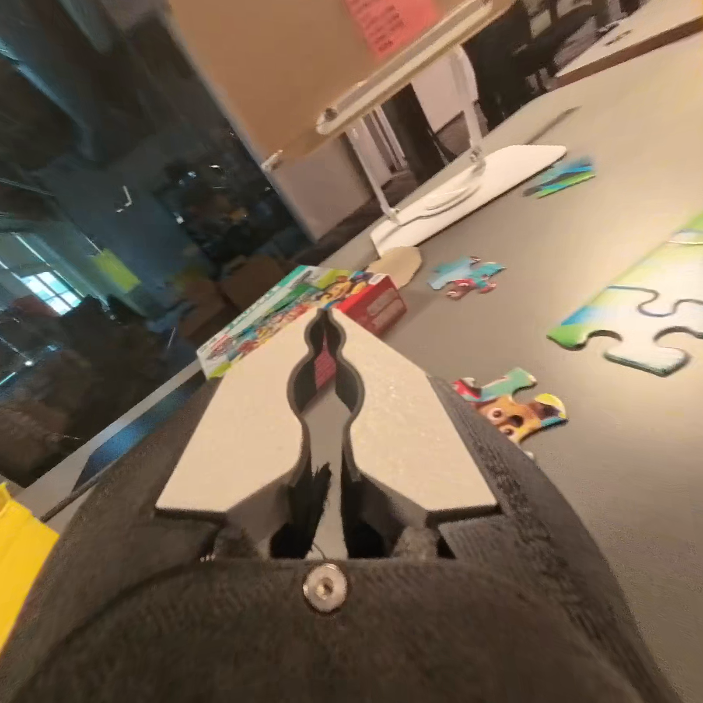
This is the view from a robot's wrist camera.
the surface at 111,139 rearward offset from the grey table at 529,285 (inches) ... 132
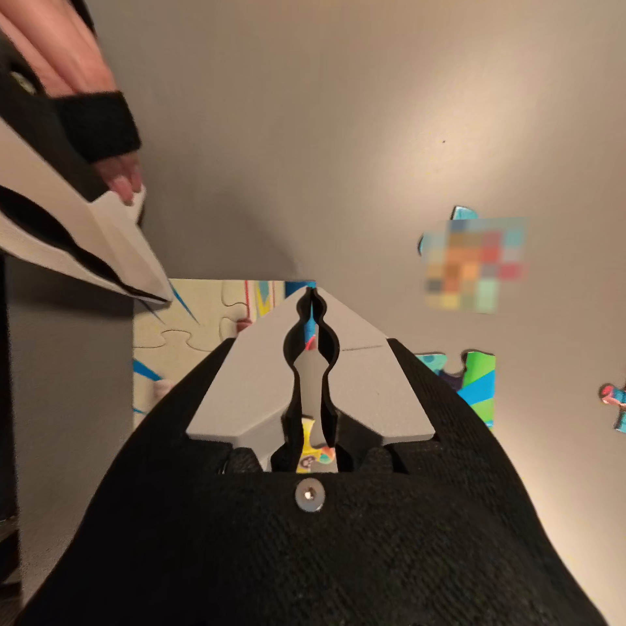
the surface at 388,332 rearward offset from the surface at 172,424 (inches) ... 4
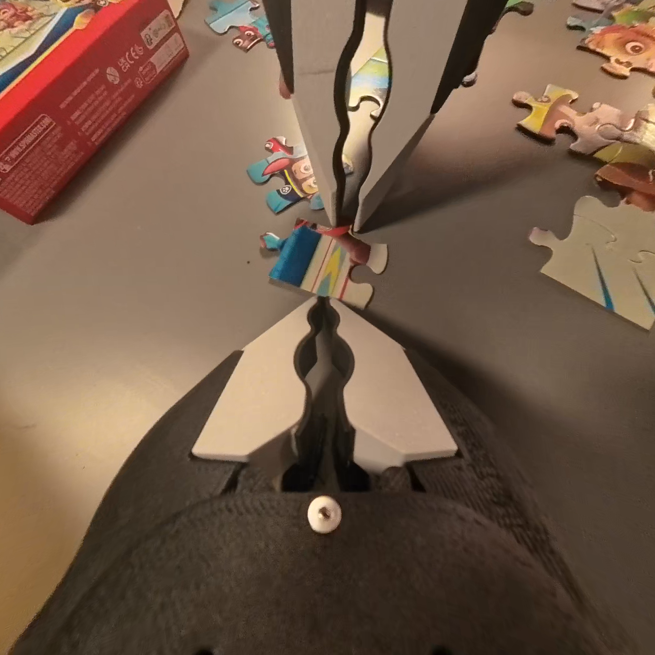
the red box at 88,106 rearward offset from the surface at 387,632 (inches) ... 6
